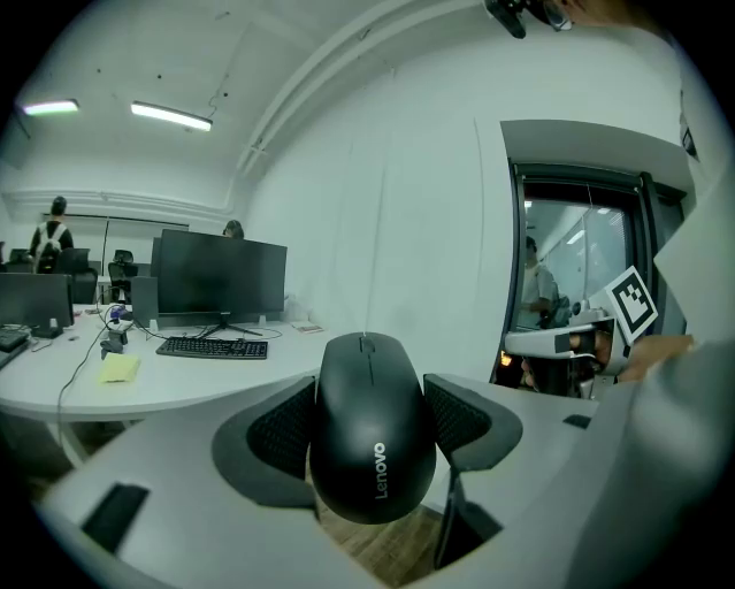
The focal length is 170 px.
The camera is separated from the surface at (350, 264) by 93.2 cm.
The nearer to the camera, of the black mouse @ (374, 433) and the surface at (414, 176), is the black mouse @ (374, 433).
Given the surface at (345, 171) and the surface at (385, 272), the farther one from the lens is the surface at (345, 171).
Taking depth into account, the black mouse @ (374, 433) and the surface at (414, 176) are 89.1 cm apart.
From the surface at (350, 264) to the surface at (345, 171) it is 64.8 cm.
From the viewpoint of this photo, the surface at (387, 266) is 77.9 cm away.
